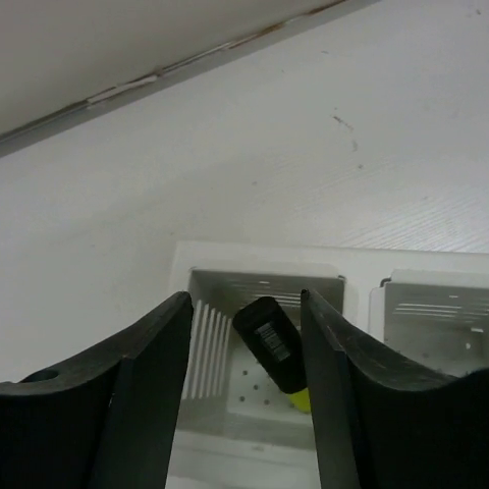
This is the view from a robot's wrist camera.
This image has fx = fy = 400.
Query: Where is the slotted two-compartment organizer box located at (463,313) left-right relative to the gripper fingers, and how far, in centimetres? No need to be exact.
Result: Measured left/right from the fingertips, the slotted two-compartment organizer box located at (463,313) sits 11 centimetres right.
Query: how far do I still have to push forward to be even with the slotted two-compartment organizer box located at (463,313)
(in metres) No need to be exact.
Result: The forward distance from the fingertips along the gripper's pointing direction to the slotted two-compartment organizer box located at (463,313) is 0.02 metres.
